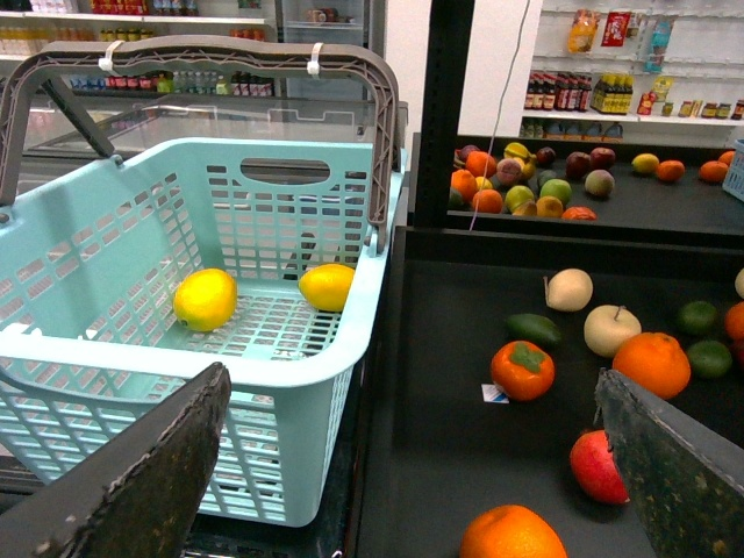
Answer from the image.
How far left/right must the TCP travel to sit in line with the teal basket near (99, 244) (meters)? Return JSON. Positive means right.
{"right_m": -0.252}
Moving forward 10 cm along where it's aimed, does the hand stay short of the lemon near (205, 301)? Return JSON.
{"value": true}
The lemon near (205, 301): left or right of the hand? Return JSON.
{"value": "left"}
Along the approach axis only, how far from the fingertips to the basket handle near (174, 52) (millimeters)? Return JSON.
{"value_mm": 271}
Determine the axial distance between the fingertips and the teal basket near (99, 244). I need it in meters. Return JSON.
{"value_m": 0.297}
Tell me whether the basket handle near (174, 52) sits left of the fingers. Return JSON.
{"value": true}
